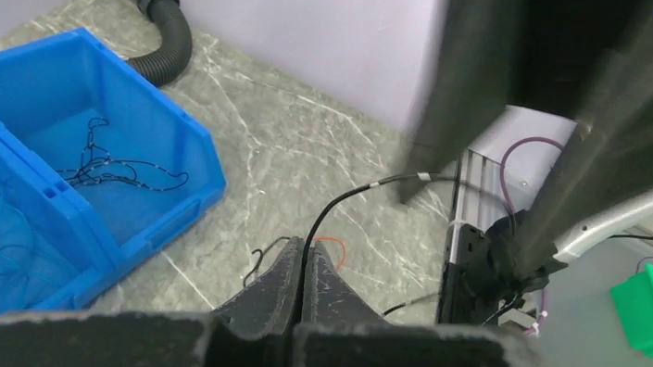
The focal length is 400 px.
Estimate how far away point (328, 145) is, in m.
0.646
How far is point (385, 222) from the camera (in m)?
0.594
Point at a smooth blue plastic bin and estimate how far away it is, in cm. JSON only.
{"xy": [52, 84], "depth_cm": 45.8}
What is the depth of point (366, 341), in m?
0.033
